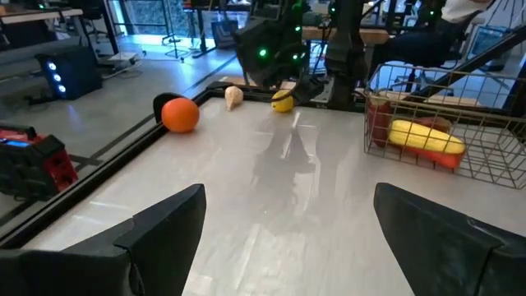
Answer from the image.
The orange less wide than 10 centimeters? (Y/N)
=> Y
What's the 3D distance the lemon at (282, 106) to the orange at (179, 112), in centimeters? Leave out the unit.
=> 23.9
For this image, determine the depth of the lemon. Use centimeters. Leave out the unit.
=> 64.1
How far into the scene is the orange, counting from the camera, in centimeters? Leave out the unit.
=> 54.0
